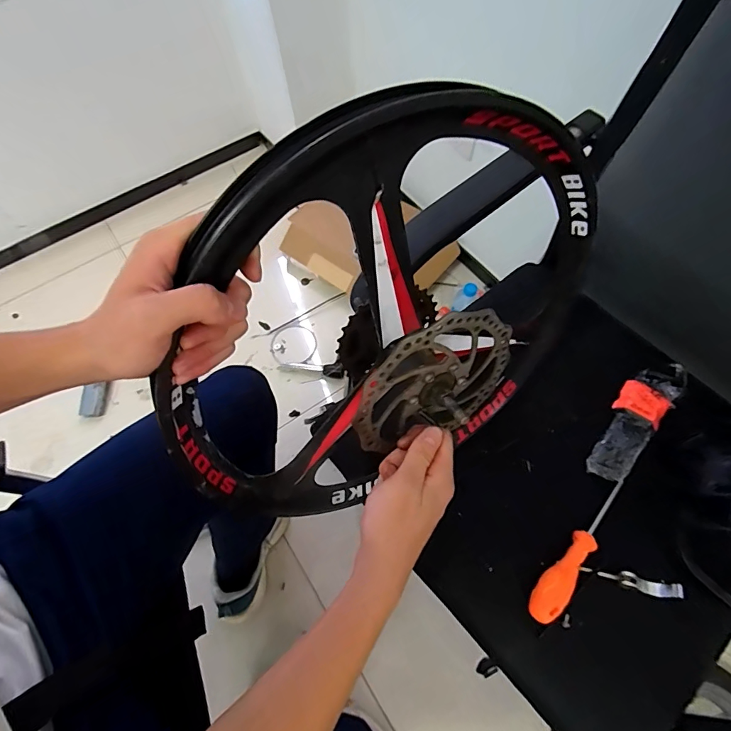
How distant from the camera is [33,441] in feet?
3.39

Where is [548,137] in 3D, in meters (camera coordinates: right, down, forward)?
(0.129, -0.160, 0.309)

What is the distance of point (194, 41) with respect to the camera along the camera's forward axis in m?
1.23

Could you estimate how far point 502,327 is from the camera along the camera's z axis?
0.36 m

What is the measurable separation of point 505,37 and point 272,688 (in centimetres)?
154.2

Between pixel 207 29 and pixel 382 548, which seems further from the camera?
pixel 207 29

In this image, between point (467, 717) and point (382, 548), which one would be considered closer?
point (382, 548)

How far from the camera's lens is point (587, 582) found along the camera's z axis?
1.531ft

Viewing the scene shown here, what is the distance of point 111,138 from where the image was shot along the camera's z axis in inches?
52.18

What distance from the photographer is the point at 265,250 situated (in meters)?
1.29

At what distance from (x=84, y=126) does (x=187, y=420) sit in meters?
1.36

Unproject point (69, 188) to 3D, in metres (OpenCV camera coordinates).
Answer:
(-0.902, -0.539, 1.341)

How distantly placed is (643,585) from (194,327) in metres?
0.51

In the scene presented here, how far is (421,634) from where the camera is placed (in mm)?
881

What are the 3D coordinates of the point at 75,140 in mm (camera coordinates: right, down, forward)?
(-838, -649, 1273)

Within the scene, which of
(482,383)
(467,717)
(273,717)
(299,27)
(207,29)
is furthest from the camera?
(299,27)

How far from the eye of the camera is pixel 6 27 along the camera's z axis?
1.01 m

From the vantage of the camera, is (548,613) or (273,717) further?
(548,613)

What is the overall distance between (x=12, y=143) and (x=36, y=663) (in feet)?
4.52

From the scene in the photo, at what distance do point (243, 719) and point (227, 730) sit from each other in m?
0.01

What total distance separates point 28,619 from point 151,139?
1.45 metres

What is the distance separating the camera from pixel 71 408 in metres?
1.06

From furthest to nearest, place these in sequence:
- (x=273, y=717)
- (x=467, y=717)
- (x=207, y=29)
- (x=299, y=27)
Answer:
(x=299, y=27) → (x=207, y=29) → (x=467, y=717) → (x=273, y=717)
